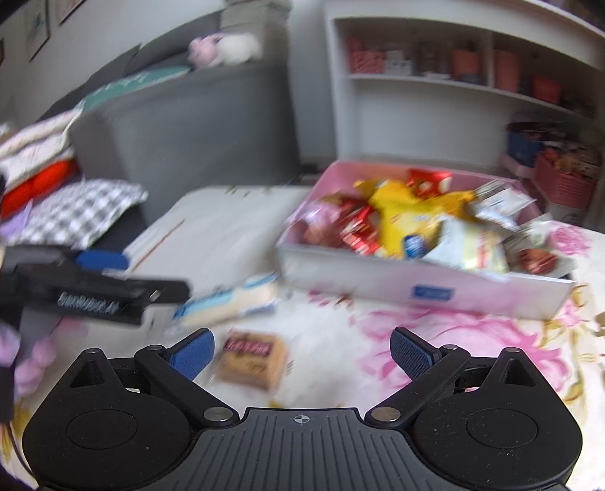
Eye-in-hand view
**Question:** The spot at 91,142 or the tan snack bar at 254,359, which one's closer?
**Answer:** the tan snack bar at 254,359

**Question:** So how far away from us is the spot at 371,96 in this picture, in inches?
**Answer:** 38.9 inches

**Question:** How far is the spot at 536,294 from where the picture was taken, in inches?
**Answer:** 6.4 inches

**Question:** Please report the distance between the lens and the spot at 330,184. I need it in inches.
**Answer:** 13.8 inches

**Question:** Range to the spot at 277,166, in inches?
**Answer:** 37.8 inches

